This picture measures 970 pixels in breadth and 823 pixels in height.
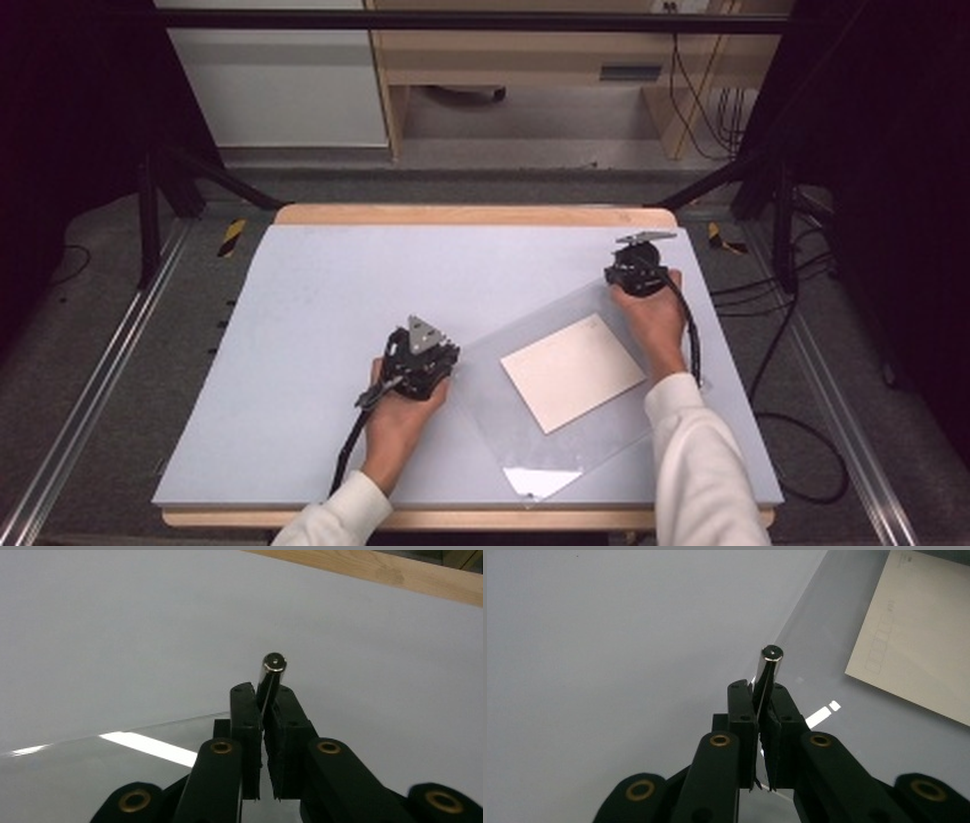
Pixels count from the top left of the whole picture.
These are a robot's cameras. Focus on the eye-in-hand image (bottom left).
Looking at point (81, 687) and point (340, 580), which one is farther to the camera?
point (340, 580)

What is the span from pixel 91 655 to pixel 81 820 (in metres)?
0.090

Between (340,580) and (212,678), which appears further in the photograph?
(340,580)

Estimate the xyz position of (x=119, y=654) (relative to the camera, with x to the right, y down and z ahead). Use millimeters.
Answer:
(-73, -19, 156)

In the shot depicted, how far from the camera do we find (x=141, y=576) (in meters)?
0.191

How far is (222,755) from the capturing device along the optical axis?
7.1cm

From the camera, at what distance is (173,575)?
0.632 feet

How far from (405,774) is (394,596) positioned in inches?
5.00

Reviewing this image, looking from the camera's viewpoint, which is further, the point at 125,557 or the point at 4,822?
the point at 125,557

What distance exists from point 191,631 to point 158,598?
38 mm

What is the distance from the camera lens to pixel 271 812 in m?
0.111

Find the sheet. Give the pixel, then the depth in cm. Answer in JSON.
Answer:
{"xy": [100, 785], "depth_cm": 12.0}

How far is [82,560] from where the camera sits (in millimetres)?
196

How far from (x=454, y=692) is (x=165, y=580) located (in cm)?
19.7

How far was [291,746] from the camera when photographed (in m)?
0.079

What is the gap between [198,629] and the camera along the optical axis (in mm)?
168

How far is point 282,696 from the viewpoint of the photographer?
97mm

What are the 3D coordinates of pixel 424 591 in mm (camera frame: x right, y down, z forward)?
(153, -80, 225)
